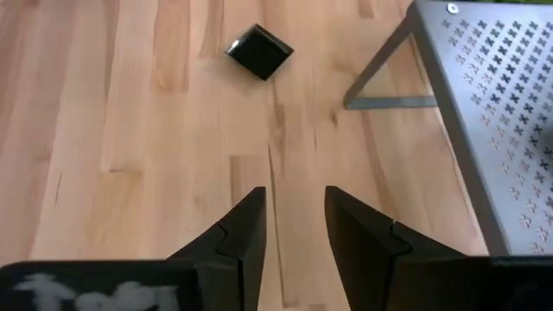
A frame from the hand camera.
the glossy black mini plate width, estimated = 6.1 cm
